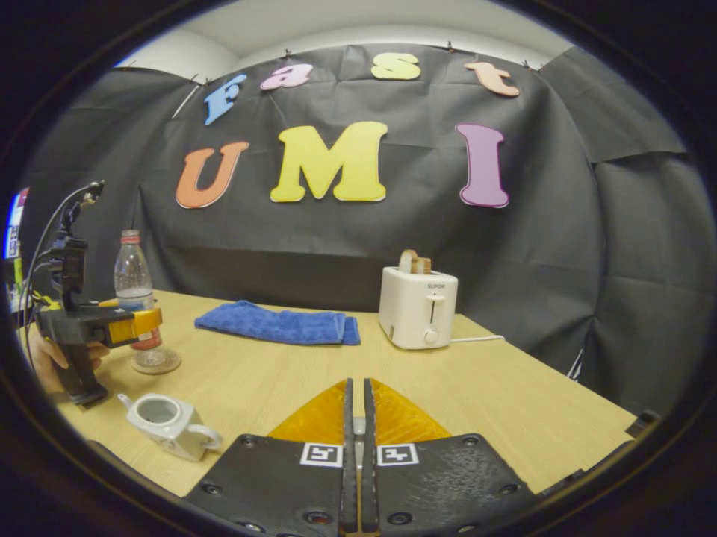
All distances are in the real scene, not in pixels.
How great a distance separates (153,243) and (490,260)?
4.225 feet

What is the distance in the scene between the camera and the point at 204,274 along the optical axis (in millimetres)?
782

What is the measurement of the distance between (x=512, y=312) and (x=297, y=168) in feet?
2.765

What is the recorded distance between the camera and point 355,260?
2.329ft

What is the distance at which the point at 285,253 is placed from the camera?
73.0cm

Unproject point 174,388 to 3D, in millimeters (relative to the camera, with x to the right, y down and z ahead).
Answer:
(-254, 179, 224)

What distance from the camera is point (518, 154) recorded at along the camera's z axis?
575 millimetres

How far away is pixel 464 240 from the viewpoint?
663mm

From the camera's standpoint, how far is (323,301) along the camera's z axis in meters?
0.749

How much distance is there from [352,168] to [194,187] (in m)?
0.614

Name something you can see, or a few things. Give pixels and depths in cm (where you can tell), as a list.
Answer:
- white toaster (418, 309): 44.8 cm
- white teapot (168, 425)
- folded blue cloth (276, 324): 51.7 cm
- wooden table (478, 403): 25.3 cm

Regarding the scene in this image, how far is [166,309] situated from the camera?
0.574m

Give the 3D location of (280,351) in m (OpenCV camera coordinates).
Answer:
(-0.144, 0.171, 0.413)

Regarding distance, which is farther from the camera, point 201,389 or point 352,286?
point 352,286

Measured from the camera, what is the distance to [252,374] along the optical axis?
0.318 metres

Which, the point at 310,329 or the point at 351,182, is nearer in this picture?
the point at 310,329

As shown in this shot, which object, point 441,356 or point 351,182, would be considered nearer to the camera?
point 441,356

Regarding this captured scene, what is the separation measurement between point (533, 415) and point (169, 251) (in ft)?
3.867
